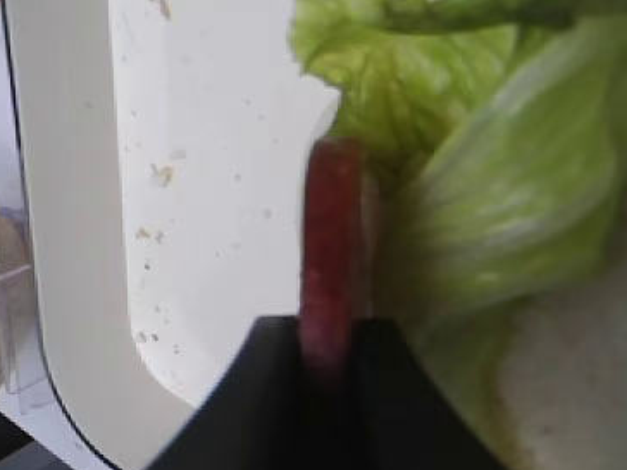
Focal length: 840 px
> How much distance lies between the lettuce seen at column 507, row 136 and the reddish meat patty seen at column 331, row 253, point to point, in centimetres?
About 3 centimetres.
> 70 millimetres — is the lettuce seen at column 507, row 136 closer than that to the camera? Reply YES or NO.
NO.
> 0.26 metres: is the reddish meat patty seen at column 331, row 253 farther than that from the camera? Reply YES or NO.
NO.
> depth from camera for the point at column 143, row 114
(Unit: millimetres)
About 220 millimetres.
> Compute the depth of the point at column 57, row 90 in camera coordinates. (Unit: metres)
About 0.22 metres.
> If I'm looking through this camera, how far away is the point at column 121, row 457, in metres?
About 0.24 metres.
